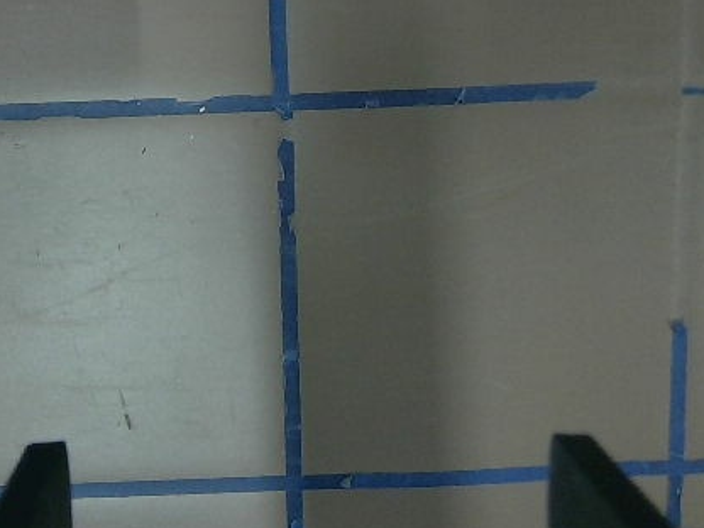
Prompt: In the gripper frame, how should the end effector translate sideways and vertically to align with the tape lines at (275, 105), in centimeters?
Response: 1 cm right / 6 cm up

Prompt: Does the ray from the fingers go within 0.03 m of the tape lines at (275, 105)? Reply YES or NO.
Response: NO

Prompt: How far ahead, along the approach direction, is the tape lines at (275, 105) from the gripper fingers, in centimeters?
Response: 32 cm

